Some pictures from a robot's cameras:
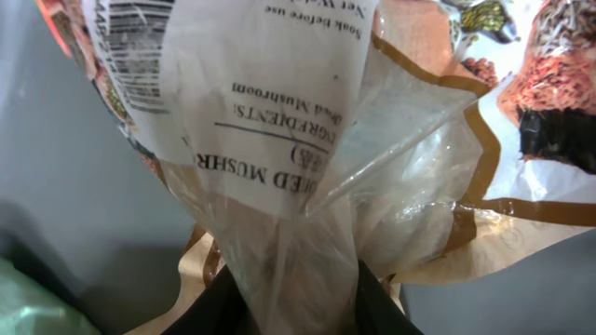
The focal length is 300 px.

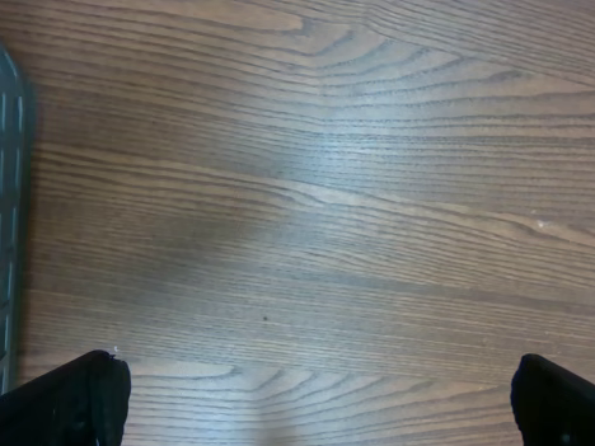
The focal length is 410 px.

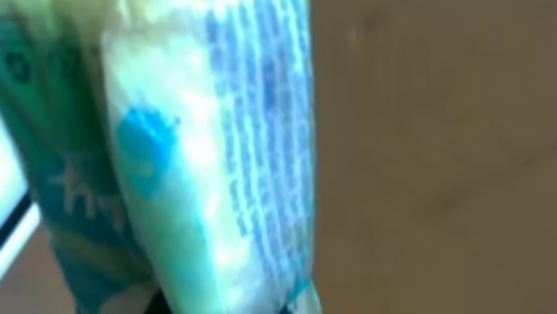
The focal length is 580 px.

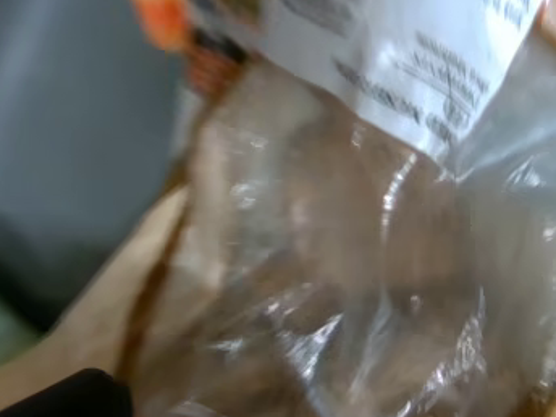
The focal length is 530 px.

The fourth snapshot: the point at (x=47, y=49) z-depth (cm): 14.6
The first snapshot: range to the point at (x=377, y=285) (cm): 7.5
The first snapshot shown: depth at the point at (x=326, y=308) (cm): 7.1
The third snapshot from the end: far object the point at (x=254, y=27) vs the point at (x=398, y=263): point at (x=398, y=263)
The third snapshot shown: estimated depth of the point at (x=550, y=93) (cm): 25.6
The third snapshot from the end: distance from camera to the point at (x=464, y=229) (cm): 35.3
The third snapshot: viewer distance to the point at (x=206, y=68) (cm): 6.7
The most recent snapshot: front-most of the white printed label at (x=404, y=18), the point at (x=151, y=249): white printed label at (x=404, y=18)
